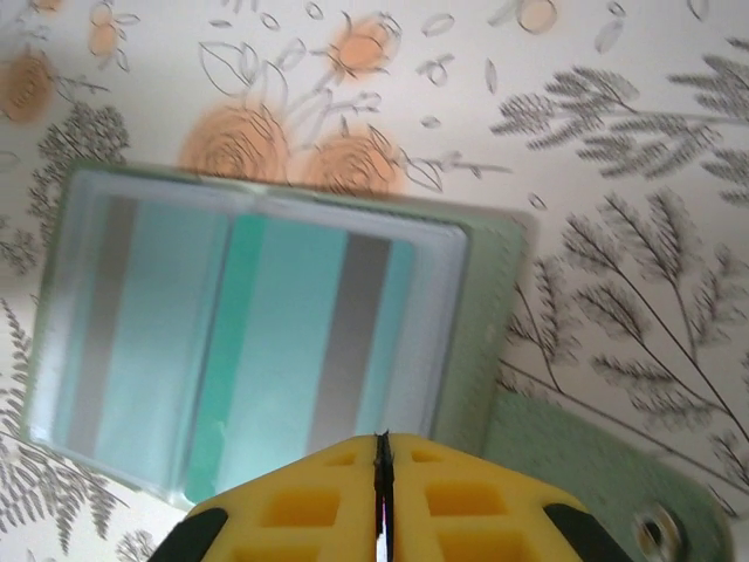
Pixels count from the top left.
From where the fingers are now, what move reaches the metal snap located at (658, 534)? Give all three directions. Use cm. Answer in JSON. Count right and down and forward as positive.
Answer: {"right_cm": 6.3, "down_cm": 2.4, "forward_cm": -0.1}
